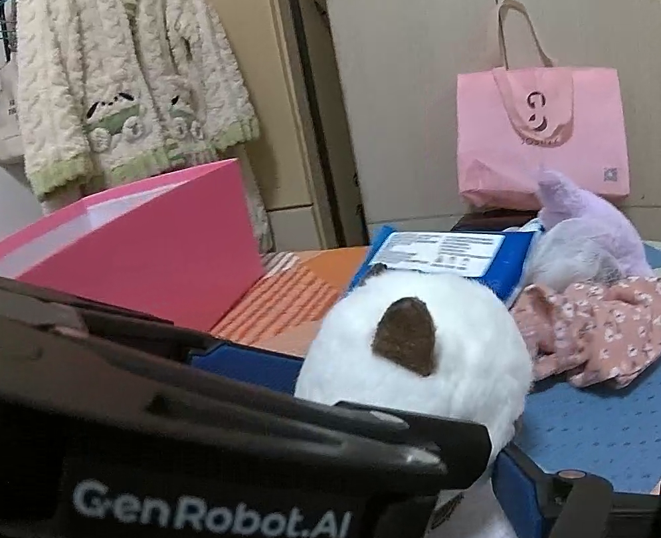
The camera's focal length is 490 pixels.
Compute the depth of the open pink box located at (143, 242) in camera coordinates. Measure in cm. 30.5
Tell me which of the fluffy cardigan located at (129, 69) and pixel (280, 144) sits nearer to the lens. fluffy cardigan located at (129, 69)
Is pixel (460, 82) nearer the camera than pixel (604, 194) is? No
Find the distance between pixel (428, 83) and the camera. Measure in cm. 97.7
Is pixel (445, 446) or pixel (438, 190) the nearer one? pixel (445, 446)
Guess how far pixel (410, 420) is from the lens. Measure in cm. 9.4
Measure pixel (604, 194) to pixel (438, 190), straight line. Measure in cm. 37.4
